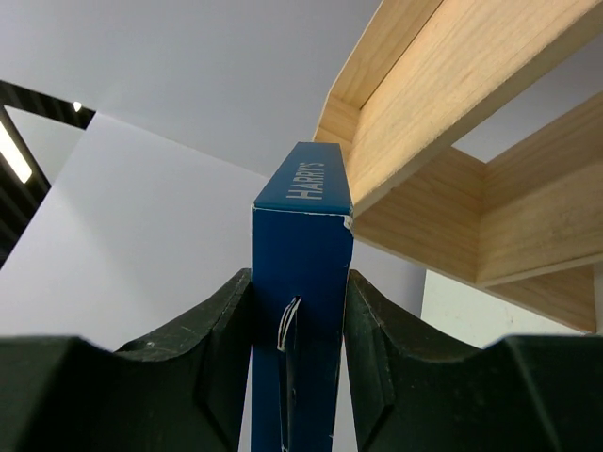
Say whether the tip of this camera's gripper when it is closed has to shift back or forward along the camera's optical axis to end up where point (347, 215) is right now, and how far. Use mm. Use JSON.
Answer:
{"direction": "back", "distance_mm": 32}

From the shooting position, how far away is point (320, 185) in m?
0.149

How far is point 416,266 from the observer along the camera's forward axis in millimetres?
1051

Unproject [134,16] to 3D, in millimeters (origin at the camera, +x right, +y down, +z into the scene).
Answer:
(-283, -356, 627)

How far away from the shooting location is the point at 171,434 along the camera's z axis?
6.1 cm

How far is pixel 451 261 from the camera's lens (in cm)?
48.7

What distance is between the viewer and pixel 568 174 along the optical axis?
0.410 metres

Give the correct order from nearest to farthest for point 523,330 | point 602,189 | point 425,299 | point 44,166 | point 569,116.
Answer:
1. point 602,189
2. point 569,116
3. point 523,330
4. point 425,299
5. point 44,166

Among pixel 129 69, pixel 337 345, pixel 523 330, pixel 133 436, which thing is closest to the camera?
pixel 133 436

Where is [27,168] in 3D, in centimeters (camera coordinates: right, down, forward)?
(-250.6, -52.3, 338.0)

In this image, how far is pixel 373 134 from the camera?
1.396 ft

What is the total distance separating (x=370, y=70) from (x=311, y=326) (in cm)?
41.2

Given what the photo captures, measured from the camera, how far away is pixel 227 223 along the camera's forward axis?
92.0cm

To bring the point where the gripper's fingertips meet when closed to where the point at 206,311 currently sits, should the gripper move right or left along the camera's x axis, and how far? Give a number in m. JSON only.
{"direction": "left", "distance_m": 0.021}

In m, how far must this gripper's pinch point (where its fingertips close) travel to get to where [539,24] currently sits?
0.199

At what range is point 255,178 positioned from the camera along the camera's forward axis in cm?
98.4

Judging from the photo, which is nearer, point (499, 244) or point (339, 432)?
point (499, 244)

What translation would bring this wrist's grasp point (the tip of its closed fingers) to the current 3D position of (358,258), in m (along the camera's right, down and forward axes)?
(0.161, 0.072, 0.848)

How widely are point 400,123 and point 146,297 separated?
679 millimetres

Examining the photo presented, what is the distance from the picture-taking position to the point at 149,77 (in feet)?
2.479

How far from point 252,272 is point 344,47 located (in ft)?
1.800

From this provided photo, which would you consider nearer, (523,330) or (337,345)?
(337,345)

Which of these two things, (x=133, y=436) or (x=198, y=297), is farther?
(x=198, y=297)

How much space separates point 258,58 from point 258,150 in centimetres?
27.2

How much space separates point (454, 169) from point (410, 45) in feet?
0.661

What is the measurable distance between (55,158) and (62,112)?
8.749ft

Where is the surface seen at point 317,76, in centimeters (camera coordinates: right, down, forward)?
(3.1, -26.0, 65.0)
